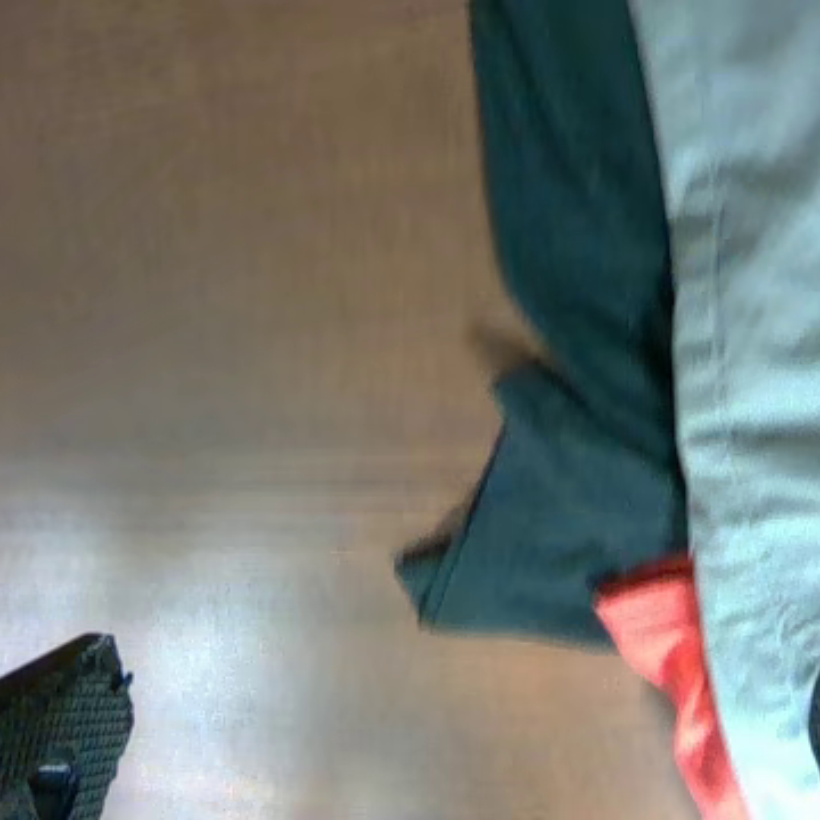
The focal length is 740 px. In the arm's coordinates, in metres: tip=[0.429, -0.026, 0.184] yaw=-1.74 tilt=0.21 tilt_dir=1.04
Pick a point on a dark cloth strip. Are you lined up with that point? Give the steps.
Dark cloth strip: at (568, 342)
Going straight down, the gripper lands at: (575, 324)
Offset right in the image: about -0.002 m
Offset up in the image: about -0.007 m
Image right, in the arm's axes = (cos(yaw), sin(yaw)) = (cos(-1.74), sin(-1.74)) = (-0.168, -0.986)
Image up, in the arm's axes = (-sin(yaw), cos(yaw)) = (0.986, -0.168)
Move = offset right * image right + offset up * image up = -0.002 * (-0.168, -0.986) + (-0.007) * (0.986, -0.168) = (-0.007, 0.003) m
New position = tip + move = (0.429, -0.026) + (-0.007, 0.003) = (0.422, -0.023) m
Distance to move = sqrt((-0.007)^2 + 0.003^2) = 0.008 m
Lined up (within 0.02 m)? 0.008 < 0.02, so yes
